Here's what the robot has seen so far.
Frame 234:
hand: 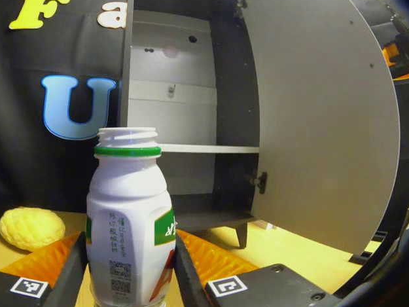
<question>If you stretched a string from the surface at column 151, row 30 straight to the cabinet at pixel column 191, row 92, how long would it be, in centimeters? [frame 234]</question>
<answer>Roughly 31.3 centimetres.</answer>
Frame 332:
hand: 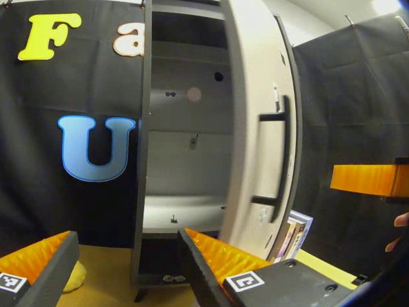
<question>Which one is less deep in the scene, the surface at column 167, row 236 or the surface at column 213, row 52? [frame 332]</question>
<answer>Closer: the surface at column 167, row 236</answer>
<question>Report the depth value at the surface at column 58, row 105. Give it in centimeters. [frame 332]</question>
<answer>Depth: 64.4 centimetres.</answer>
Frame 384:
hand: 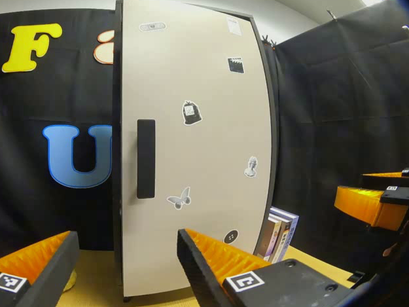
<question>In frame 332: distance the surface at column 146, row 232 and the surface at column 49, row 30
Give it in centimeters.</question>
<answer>They're about 98.9 centimetres apart.</answer>
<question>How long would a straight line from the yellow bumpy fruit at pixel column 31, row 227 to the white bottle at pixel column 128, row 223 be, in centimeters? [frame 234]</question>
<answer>They're about 47.0 centimetres apart.</answer>
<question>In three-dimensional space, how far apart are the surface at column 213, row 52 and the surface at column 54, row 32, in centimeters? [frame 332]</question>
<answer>Somewhere around 70.8 centimetres.</answer>
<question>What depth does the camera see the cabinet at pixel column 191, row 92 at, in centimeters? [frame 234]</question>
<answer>That's 71.5 centimetres.</answer>
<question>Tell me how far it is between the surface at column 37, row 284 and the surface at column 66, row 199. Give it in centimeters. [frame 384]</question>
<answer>Best guess: 81.9 centimetres.</answer>
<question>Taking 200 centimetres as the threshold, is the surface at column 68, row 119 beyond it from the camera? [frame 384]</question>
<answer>No</answer>
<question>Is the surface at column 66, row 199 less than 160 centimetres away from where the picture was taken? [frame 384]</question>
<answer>Yes</answer>
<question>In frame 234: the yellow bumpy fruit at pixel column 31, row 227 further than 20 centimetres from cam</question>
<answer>Yes</answer>
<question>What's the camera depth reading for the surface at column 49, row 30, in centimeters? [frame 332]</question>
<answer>Approximately 58.0 centimetres.</answer>
